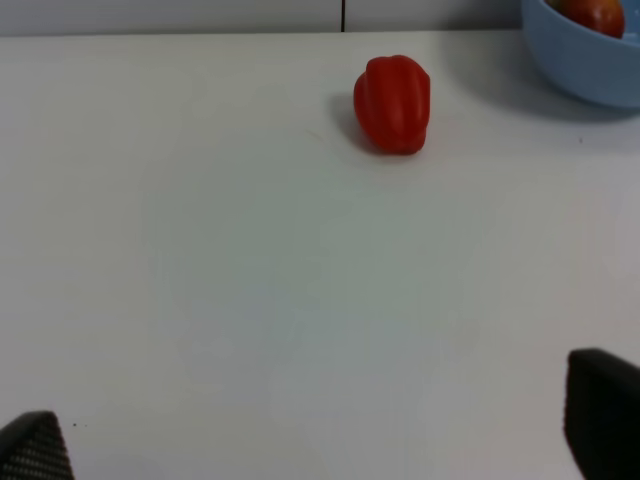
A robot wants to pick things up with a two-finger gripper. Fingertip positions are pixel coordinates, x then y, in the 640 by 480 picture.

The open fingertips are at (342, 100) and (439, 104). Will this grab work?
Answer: Yes

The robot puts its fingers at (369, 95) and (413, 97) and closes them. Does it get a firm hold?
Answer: No

